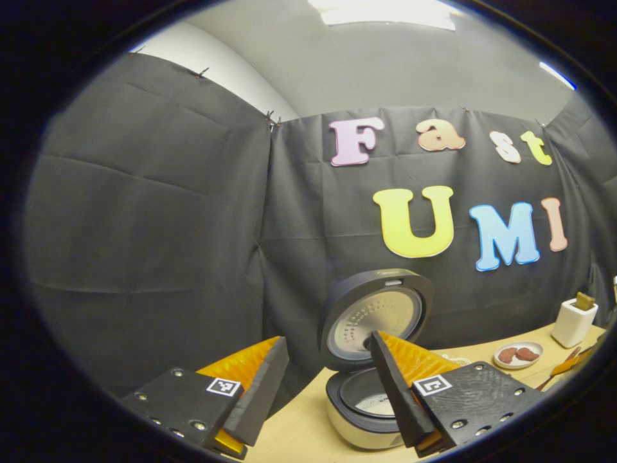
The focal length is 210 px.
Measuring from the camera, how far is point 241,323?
74.3 cm

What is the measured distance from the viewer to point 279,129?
112.9 cm

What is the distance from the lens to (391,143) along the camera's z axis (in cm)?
86.5

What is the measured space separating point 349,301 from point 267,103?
272.6cm

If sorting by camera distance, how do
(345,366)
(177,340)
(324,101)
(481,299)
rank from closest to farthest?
(345,366)
(177,340)
(481,299)
(324,101)

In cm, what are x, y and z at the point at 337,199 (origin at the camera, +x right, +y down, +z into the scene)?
(12.7, -16.3, 90.6)

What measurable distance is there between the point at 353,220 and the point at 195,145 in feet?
2.475

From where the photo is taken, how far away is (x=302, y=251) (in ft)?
2.976

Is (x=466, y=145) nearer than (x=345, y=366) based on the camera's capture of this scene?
No

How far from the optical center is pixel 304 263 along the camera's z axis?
2.936 ft

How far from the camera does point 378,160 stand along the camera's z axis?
0.872 meters

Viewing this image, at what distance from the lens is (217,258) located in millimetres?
726

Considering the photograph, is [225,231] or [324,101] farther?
[324,101]

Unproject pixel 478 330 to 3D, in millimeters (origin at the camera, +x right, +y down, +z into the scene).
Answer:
(679, 464, 527)

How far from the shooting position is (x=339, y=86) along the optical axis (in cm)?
197.0

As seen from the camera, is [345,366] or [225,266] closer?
[345,366]

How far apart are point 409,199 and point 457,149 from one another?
0.423 meters

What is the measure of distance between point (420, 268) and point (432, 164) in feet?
1.754

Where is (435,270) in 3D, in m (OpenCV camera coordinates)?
(0.487, 0.172, 0.672)

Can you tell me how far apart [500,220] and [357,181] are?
0.689 m

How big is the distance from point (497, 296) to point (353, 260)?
66.2 cm

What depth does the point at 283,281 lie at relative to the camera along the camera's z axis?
0.913 m

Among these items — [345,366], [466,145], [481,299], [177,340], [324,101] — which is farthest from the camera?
[324,101]
